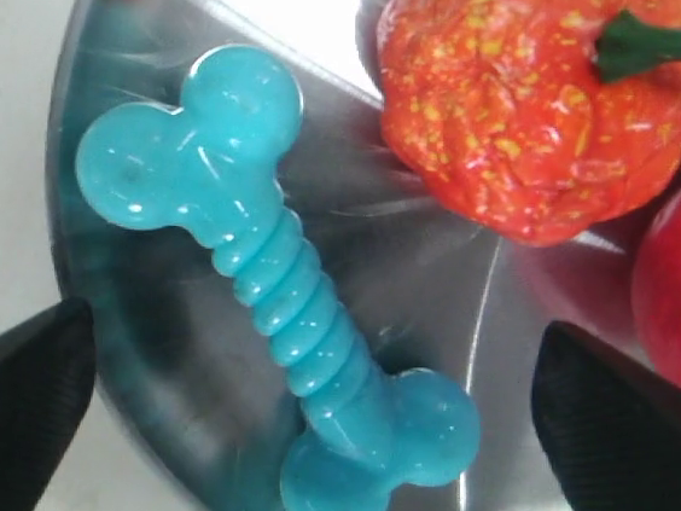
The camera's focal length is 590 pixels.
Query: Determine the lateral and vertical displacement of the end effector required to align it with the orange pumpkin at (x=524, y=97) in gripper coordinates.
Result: right by 1.7 inches and up by 2.0 inches
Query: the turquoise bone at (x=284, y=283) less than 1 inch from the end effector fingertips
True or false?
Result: false
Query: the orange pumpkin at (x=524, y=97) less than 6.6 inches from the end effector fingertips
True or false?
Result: true
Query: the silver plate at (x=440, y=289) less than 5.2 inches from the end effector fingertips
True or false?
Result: true
